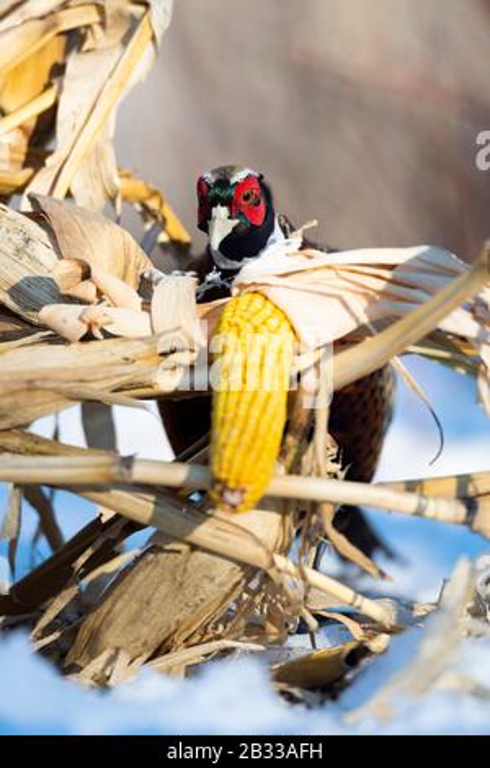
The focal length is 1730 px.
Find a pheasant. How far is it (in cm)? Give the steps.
Location: (214, 270)
Endpoints: (201, 175), (387, 551)
Apparent size = √((387 - 201)² + (551 - 175)²) = 419 px
Real size ≈ 32.4 cm
Distance from the camera = focal length × real size / apparent size = 1730 × 32.4 / 419 = 133.8 cm
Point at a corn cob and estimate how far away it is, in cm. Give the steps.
Location: (249, 399)
Endpoints: (237, 510), (258, 293)
Apparent size = √((258 - 237)² + (510 - 293)²) = 218 px
Real size ≈ 13.9 cm
Distance from the camera = focal length × real size / apparent size = 1730 × 13.9 / 218 = 110.3 cm
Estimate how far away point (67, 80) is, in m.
1.63
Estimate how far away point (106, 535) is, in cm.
127.1
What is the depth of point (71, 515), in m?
1.63
